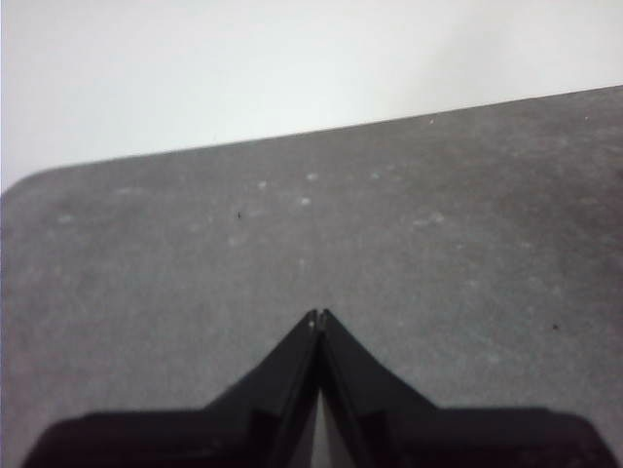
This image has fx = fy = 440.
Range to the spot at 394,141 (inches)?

26.1 inches from the camera.

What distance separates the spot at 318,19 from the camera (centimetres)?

Somewhere near 67.4 centimetres.

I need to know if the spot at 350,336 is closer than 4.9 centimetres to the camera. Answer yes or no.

No.

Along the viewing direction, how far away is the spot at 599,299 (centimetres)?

The spot at 599,299 sits about 32.0 centimetres away.

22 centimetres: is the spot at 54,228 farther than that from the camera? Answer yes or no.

Yes.

